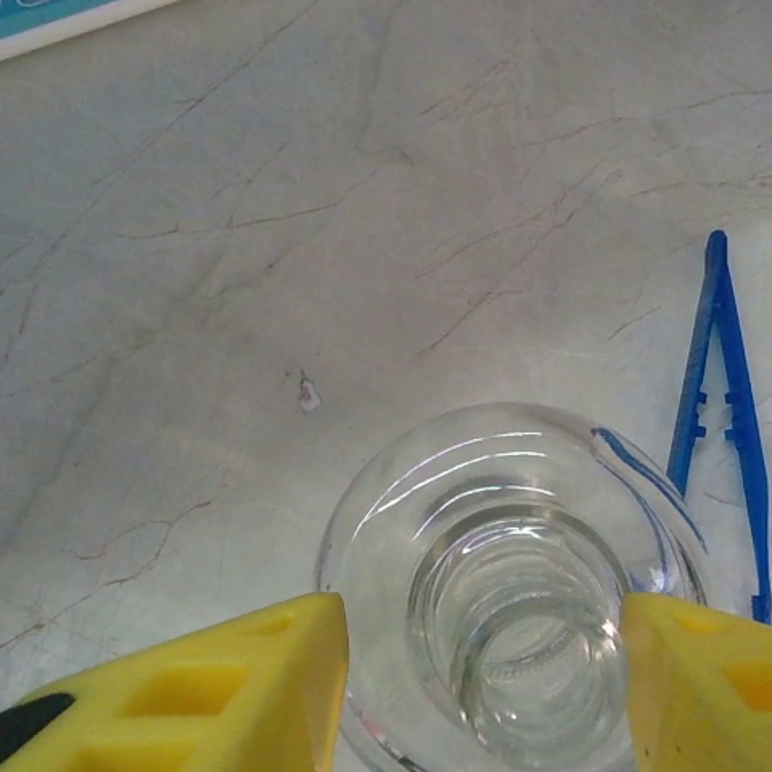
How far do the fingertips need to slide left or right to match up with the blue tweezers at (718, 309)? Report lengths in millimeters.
Right by 66 millimetres

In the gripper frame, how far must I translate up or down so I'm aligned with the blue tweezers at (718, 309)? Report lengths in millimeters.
Up by 15 millimetres

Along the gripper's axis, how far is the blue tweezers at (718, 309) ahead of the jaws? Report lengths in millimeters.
99 millimetres

